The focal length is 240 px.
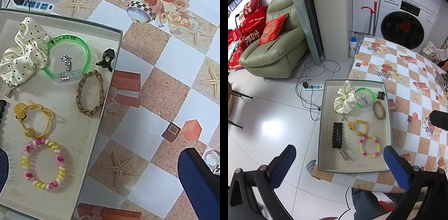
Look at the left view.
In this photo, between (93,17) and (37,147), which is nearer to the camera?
(37,147)

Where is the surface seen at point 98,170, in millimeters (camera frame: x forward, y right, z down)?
(337, -15, 87)

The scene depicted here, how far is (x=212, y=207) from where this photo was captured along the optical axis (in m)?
0.084

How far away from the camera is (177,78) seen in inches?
14.16

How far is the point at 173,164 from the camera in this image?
338 mm

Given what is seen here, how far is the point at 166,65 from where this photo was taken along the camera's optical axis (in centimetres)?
36.3

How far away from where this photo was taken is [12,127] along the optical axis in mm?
339

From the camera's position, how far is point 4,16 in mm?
358

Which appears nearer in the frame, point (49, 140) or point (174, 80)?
point (49, 140)

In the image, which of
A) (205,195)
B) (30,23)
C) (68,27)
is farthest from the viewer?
(68,27)

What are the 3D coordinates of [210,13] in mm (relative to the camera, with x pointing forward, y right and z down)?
(378, 181, -166)

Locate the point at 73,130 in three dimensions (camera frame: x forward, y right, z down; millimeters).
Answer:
(342, -52, 31)

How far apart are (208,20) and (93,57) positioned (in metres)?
0.212

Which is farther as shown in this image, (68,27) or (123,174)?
(68,27)

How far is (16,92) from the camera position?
1.145 feet

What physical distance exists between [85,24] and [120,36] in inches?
2.18

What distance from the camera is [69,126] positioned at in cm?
34.3

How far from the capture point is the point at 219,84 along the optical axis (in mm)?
357

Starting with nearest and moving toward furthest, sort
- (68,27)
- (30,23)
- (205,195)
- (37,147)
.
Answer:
(205,195) < (30,23) < (37,147) < (68,27)

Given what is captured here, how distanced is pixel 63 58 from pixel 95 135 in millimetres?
131

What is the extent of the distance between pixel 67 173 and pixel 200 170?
261 millimetres

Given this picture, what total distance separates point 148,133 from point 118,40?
0.149m

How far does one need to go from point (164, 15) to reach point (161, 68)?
96mm
